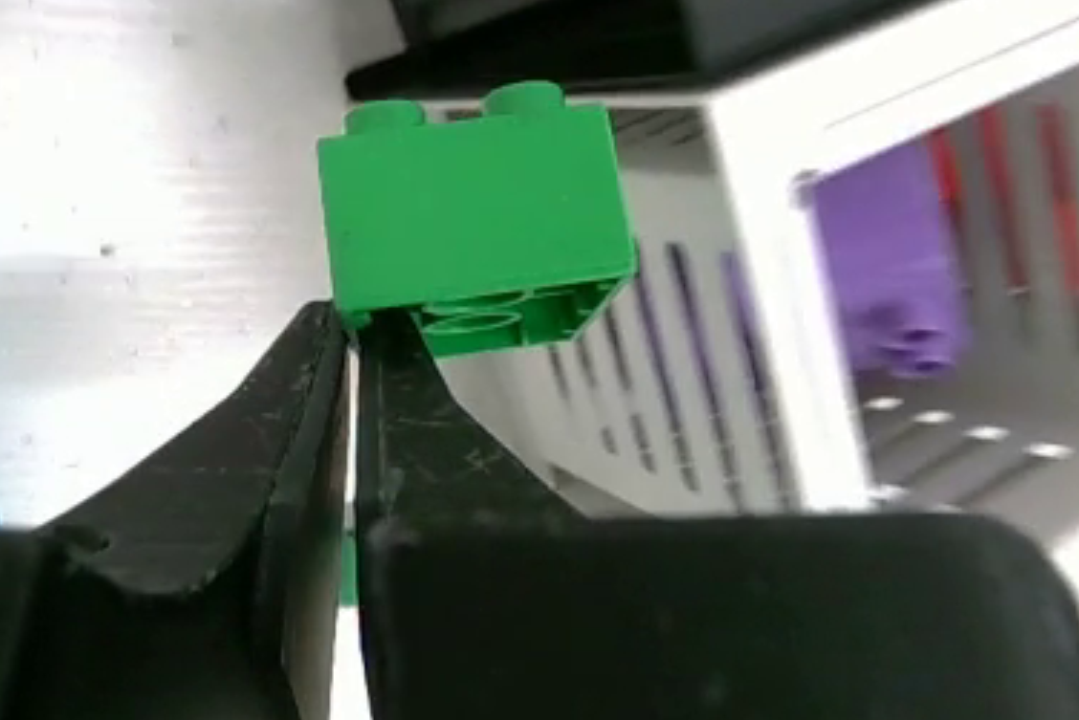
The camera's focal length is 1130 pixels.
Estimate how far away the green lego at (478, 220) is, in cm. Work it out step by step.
Real span ≈ 3.1 cm
Opposite edges: (329, 240), (625, 202)
Span in the image = √((625 - 329)² + (240 - 202)²) = 298 px
Depth = focal length × real span / span in the image = 1130 × 3.1 / 298 = 11.8 cm
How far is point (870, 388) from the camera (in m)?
0.25
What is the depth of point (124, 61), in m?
0.24
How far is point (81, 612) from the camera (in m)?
0.04
